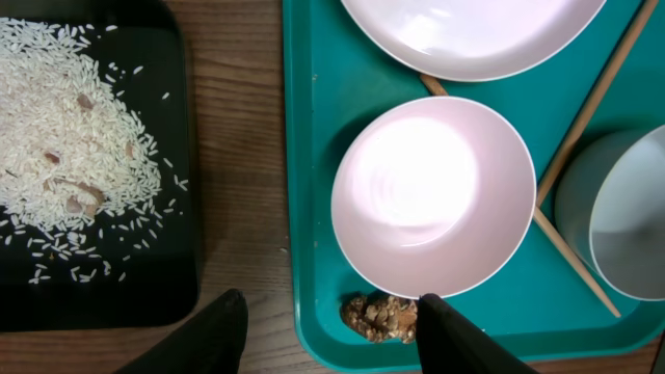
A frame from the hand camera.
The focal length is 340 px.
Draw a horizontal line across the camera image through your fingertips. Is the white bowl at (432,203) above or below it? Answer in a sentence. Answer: The white bowl at (432,203) appears above the fingertips in the camera image.
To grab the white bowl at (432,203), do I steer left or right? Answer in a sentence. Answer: To line up with the white bowl at (432,203), the gripper must shift right.
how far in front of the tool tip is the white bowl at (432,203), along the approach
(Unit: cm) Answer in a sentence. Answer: Looking down the gripper's axis, the fingertips are behind the white bowl at (432,203) by 12.8 cm.
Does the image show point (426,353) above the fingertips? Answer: No.
